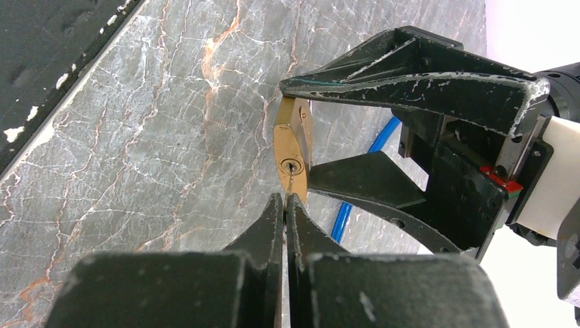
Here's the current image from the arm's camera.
Point (557, 21) or point (48, 216), which one's closer? point (48, 216)
Give the depth of point (329, 53) relative to the camera. ~28.7 centimeters
In the actual world, point (329, 53) is how far from point (553, 167)? ~20.7 centimeters
Is point (553, 167) nearer to the camera than point (401, 175), or the other way round? point (553, 167)
